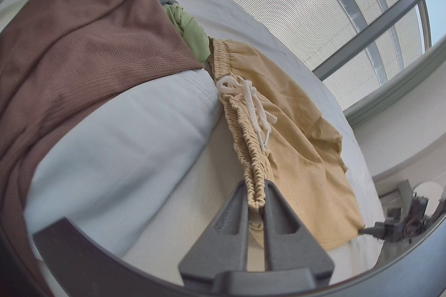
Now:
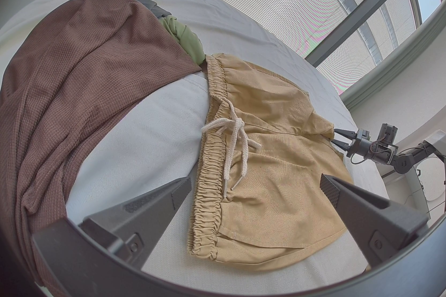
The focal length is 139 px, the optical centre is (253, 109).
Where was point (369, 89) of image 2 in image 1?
[371, 110]
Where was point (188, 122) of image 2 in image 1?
[174, 130]
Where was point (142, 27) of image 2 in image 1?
[141, 10]
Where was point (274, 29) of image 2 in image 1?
[282, 39]
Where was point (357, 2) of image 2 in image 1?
[367, 21]
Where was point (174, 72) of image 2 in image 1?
[168, 65]
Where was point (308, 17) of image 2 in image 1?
[317, 31]
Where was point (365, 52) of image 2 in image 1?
[370, 72]
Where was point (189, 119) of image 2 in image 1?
[177, 125]
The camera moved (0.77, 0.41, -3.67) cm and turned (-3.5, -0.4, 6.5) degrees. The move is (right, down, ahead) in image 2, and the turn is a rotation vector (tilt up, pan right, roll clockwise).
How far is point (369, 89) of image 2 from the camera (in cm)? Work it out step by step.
In image 1: (371, 110)
Lens distortion: too large to triangulate
Estimated depth ≈ 151.6 cm
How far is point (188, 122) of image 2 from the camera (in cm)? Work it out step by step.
In image 1: (174, 130)
Lens distortion: too large to triangulate
Estimated depth ≈ 15.7 cm
